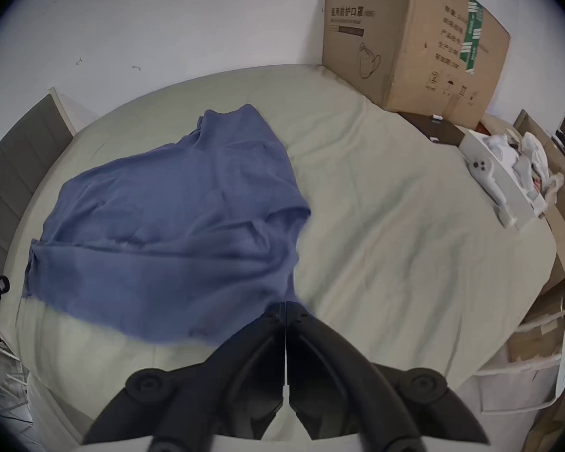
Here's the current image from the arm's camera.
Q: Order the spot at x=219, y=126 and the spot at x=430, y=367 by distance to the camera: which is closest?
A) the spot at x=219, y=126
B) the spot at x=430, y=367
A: B
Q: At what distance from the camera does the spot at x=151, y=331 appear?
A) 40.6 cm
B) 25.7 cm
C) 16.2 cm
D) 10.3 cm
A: C
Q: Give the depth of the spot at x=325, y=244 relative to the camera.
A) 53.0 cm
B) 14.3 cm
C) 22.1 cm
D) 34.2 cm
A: C
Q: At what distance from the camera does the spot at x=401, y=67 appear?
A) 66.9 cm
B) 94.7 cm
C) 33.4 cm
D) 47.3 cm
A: C
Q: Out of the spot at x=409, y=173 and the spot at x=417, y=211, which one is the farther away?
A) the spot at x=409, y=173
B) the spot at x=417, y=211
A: A
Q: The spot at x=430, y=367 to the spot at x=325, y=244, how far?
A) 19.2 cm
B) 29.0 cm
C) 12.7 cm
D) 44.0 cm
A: A
